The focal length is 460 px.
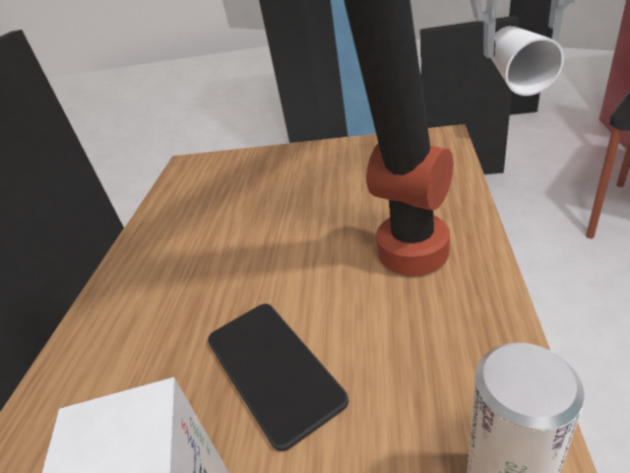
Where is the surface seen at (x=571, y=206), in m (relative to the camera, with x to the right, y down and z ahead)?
(1.017, -0.119, 1.836)

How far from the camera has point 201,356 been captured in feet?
1.532

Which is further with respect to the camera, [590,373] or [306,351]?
[590,373]

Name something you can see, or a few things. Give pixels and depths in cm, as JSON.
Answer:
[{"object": "cup", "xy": [528, 61], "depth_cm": 69.5}, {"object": "phone", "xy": [277, 376], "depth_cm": 42.3}]

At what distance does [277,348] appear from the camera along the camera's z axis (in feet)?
1.472

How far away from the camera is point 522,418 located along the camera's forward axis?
230 millimetres

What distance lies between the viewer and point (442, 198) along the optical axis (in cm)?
47.0

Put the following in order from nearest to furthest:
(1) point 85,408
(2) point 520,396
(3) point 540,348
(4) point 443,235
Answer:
(2) point 520,396 < (3) point 540,348 < (1) point 85,408 < (4) point 443,235

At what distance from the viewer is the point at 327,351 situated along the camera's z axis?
1.465 feet

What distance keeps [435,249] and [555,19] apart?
1.313 ft

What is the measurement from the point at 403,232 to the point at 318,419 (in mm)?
210

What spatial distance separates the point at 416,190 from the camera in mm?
439

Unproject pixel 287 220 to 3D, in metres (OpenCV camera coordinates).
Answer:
(-0.037, -0.022, 0.631)

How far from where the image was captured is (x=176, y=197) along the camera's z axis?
2.391ft

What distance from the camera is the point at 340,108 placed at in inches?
93.05

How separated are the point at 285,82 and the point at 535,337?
2.096m

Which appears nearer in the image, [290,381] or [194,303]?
[290,381]

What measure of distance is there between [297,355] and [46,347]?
0.954 feet
